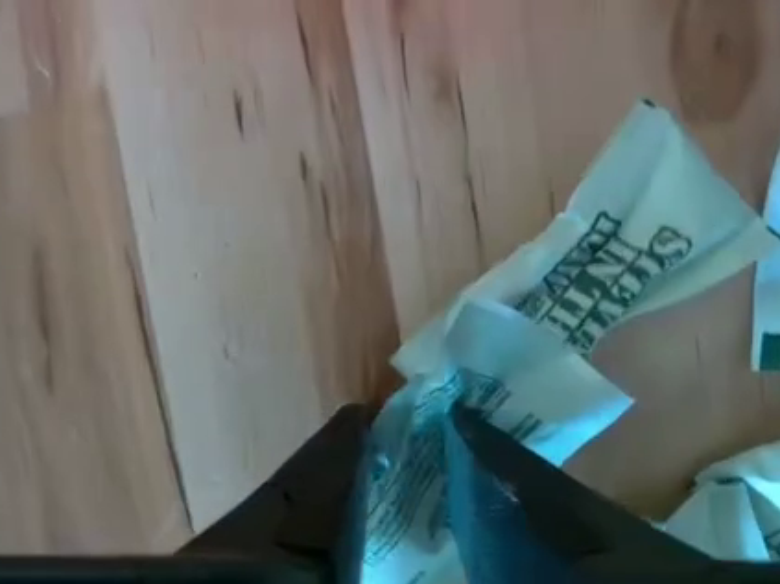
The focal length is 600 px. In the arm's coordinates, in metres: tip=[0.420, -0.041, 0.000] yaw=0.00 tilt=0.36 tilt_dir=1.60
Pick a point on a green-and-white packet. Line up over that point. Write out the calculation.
Green-and-white packet: at (768, 513)
Where the gripper would land: (415, 440)
Offset right in the image: about 0.060 m
Offset up in the image: about -0.012 m
Image right, in the arm's axes = (cos(yaw), sin(yaw)) = (cos(0.00), sin(0.00)) = (1.000, 0.000)
Image up, in the arm's axes = (-sin(yaw), cos(yaw)) = (0.000, 1.000)
Move = offset right * image right + offset up * image up = 0.060 * (1.000, 0.000) + (-0.012) * (0.000, 1.000) = (0.060, -0.012) m
Goal = tip + move = (0.420, -0.041) + (0.060, -0.012) = (0.480, -0.053) m
Length of the move = sqrt(0.060^2 + (-0.012)^2) = 0.061 m
Lined up to begin with (within 0.02 m)? 0.061 >= 0.02, so no
